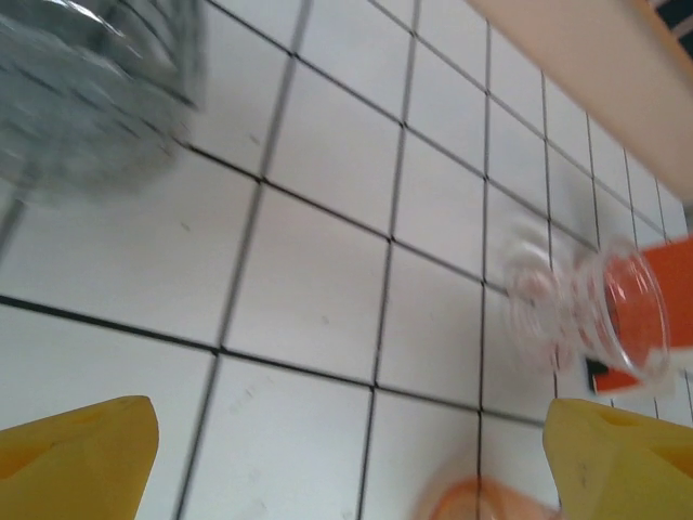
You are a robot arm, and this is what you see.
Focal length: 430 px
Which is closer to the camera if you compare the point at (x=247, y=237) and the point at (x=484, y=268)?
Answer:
the point at (x=247, y=237)
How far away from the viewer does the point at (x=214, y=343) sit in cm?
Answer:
21.3 centimeters
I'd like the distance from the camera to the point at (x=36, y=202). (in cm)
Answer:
18.3 centimeters
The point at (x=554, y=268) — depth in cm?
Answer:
41.7 centimeters
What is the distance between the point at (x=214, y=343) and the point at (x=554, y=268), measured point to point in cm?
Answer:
34.1 centimeters
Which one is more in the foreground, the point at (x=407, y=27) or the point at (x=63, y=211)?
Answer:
the point at (x=63, y=211)
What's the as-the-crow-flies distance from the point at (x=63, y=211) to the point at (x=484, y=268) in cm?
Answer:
29.2 centimeters
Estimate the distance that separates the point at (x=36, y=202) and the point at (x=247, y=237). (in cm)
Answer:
9.7 centimeters
